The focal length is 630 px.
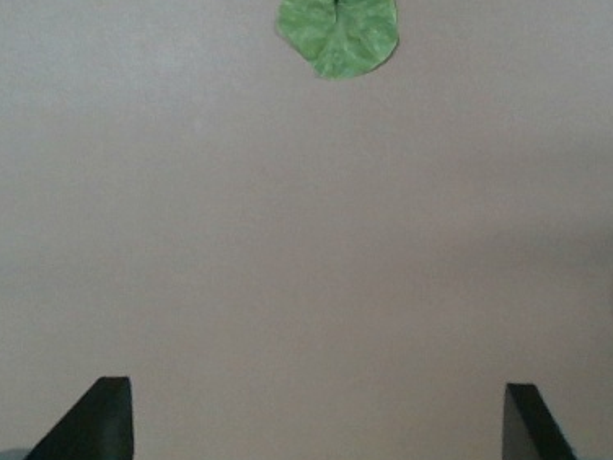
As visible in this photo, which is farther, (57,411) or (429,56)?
(57,411)

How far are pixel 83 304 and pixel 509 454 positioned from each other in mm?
591

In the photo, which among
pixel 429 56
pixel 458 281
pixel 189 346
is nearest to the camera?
pixel 429 56

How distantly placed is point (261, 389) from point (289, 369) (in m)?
0.036

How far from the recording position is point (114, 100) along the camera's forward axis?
620 mm

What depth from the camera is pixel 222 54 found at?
0.600m

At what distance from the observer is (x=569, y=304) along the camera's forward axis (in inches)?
24.58

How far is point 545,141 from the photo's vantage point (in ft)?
1.935

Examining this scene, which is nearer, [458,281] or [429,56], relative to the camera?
[429,56]

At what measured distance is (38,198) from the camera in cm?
65.0

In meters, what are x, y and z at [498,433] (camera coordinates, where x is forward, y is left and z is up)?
(0.663, -0.200, -0.211)

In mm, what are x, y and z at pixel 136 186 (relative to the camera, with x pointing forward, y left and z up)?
(638, 167, 44)

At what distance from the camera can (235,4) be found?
0.587m

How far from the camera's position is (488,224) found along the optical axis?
614mm

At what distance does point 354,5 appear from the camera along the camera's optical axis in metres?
0.571

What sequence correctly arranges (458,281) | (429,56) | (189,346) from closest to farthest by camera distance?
(429,56) → (458,281) → (189,346)

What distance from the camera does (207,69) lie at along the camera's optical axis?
604 mm

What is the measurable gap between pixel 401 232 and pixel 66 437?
51.4 centimetres

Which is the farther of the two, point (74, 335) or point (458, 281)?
point (74, 335)

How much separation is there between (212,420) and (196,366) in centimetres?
6.1

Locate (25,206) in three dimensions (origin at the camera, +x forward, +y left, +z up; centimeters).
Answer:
(65.3, 27.9, 2.5)

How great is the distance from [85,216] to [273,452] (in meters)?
0.312

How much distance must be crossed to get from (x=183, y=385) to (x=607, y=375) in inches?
17.21
